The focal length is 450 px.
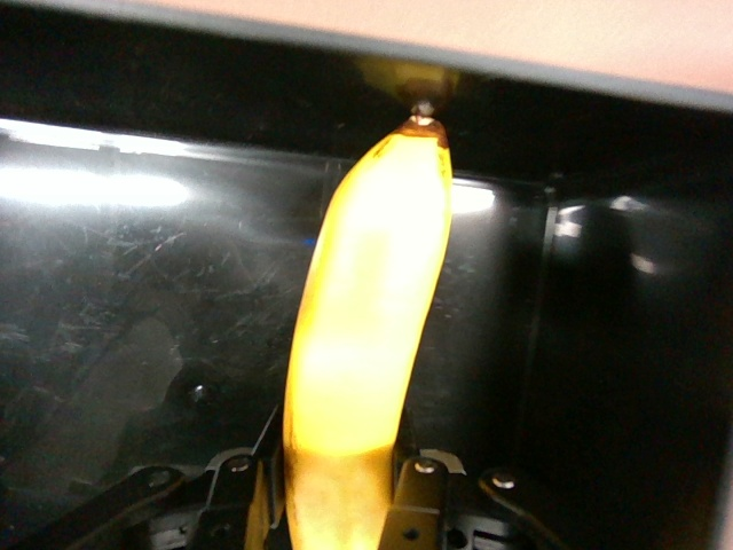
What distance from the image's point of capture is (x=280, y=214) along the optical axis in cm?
18.8

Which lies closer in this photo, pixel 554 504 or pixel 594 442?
pixel 554 504

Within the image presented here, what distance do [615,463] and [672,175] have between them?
0.100 m

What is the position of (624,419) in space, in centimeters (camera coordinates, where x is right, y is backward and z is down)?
(8.9, -15.4, 4.9)

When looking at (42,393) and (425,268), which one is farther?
(42,393)

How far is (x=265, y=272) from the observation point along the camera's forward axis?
0.191m

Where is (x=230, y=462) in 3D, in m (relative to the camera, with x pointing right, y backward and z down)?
(-0.038, -0.120, 0.050)

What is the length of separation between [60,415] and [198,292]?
0.266 ft

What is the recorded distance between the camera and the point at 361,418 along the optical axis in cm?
12.1

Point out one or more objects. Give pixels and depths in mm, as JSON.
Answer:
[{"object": "banana", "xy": [363, 343], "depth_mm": 117}]

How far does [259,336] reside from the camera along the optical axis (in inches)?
7.63

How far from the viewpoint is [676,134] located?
5.07 inches

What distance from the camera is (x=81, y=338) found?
188 millimetres

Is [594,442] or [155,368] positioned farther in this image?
[155,368]

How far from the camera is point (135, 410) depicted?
0.193 metres

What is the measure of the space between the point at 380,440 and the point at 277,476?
0.107 ft

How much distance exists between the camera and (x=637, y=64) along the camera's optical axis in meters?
0.193

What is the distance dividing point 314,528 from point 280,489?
0.015 m
